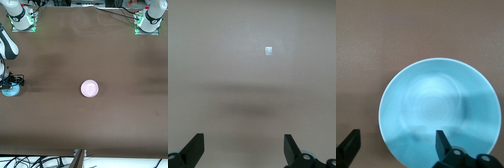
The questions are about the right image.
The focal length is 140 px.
Input: Which way must you shift to be aligned with the blue bowl near [442, 112]: left or right?
Output: right
Input: Please report the distance between the lens and the blue bowl near [442, 112].
Output: 17.6cm
